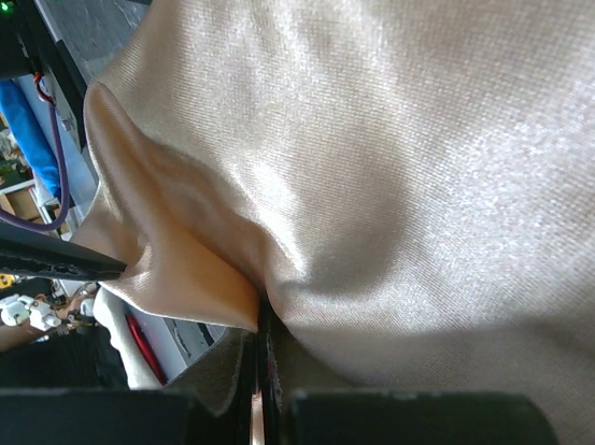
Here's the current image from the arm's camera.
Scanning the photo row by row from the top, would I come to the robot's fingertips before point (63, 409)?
yes
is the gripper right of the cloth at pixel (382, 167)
no
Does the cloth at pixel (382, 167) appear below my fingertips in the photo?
no
